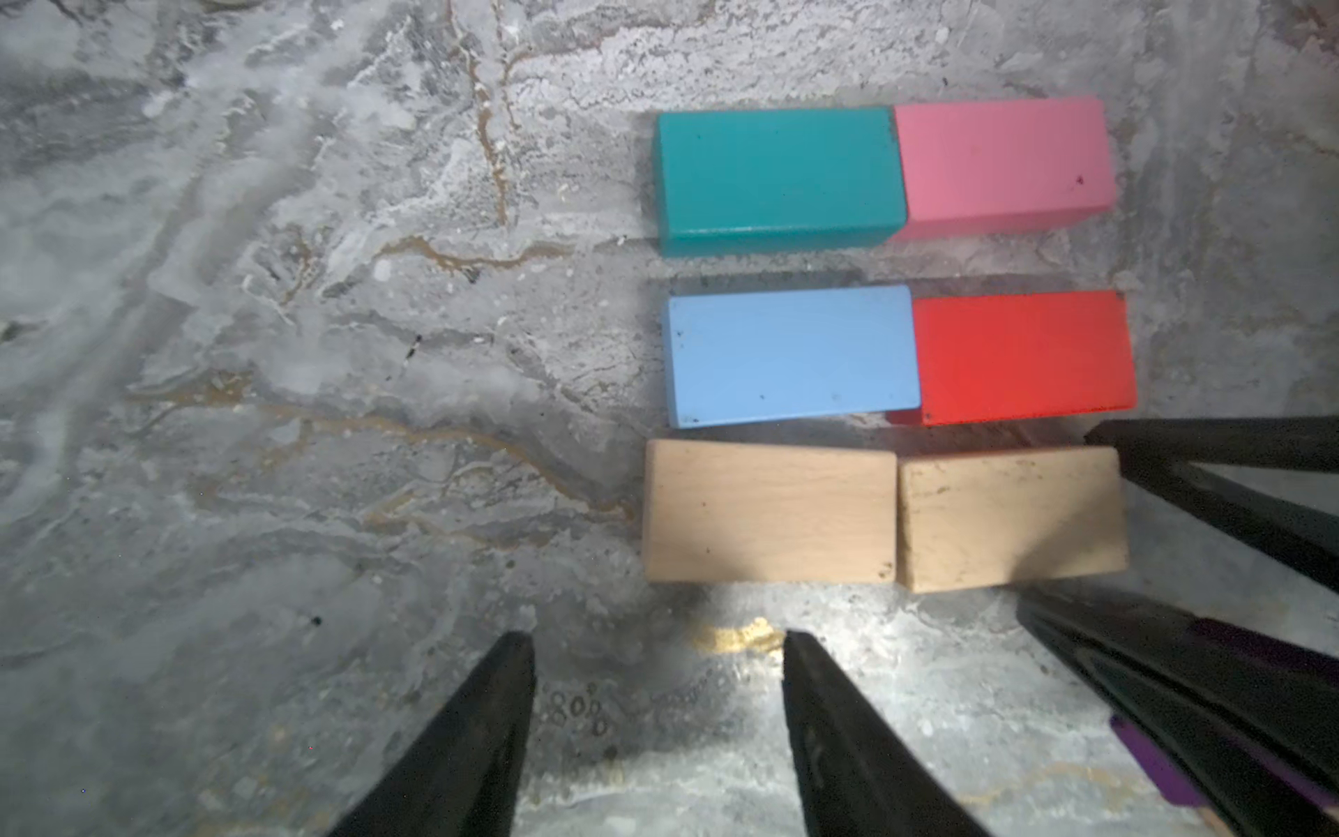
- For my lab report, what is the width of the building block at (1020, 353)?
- About 2.9 cm.
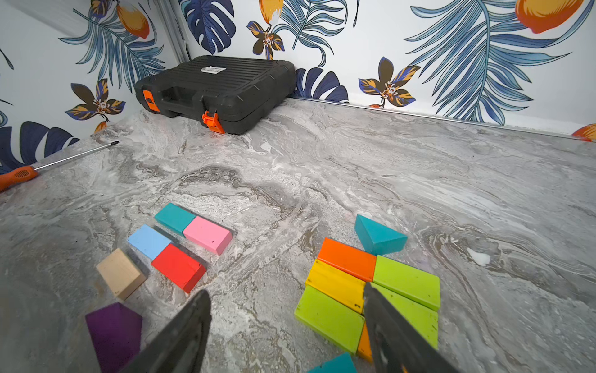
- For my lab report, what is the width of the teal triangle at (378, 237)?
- About 3.4 cm.
